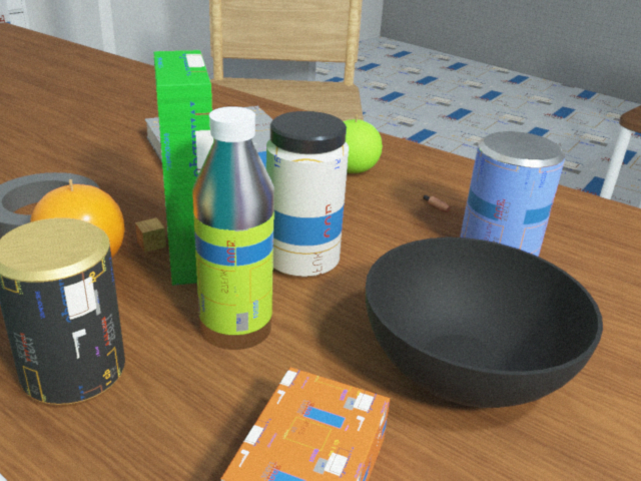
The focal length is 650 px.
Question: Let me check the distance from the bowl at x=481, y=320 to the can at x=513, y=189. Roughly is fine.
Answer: 12 centimetres.

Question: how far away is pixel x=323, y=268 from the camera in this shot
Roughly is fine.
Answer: 58 centimetres.

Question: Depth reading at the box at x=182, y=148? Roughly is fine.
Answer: 50 centimetres.

